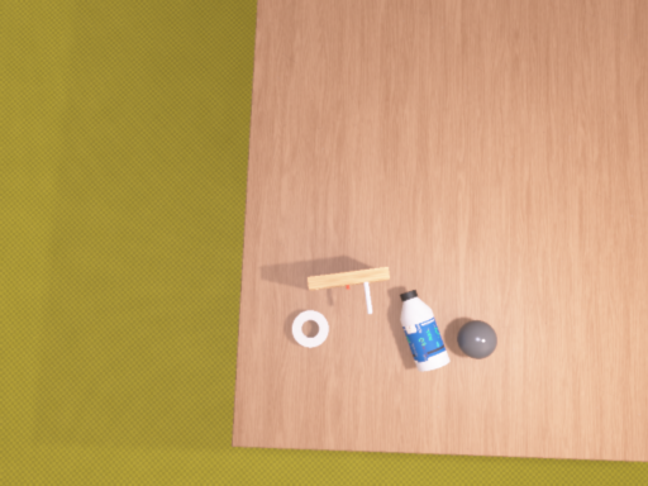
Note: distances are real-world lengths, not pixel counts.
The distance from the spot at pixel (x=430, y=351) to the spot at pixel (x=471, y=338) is 7.1 cm.
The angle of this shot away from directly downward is 7°.
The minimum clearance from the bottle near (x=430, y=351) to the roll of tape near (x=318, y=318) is 12.6 cm.
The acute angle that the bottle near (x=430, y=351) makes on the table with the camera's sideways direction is 71°.
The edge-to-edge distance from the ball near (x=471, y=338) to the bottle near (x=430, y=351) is 2.3 cm.
